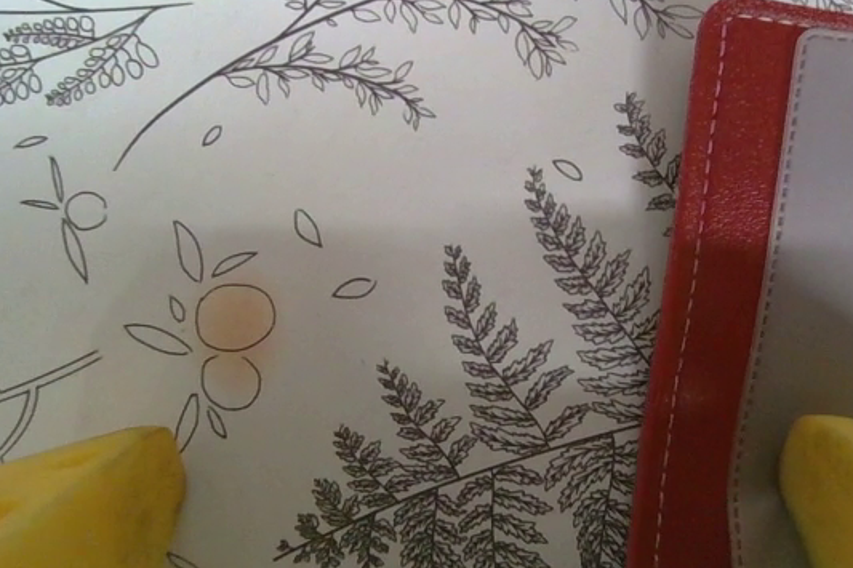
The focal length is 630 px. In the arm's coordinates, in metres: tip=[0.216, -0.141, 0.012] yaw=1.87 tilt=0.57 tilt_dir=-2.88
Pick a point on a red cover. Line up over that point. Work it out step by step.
Red cover: pixel (679, 554)
Spot straight below the gripper: (487, 446)
Gap right in the picture: about 0.029 m
Gap up in the picture: about -0.016 m
Picture right, in the arm's axes = (cos(yaw), sin(yaw)) = (cos(1.87), sin(1.87)) = (-0.295, 0.956)
Picture up, in the arm's axes = (-sin(yaw), cos(yaw)) = (-0.956, -0.295)
Move = gap right * picture right + gap up * picture up = 0.029 * (-0.295, 0.956) + (-0.016) * (-0.956, -0.295) = (0.007, 0.032) m
Target = tip + move = (0.216, -0.141) + (0.007, 0.032) = (0.223, -0.109) m
Length of the move = sqrt(0.007^2 + 0.032^2) = 0.033 m
Lined up before the move (within 0.02 m)? 0.033 >= 0.02, so no
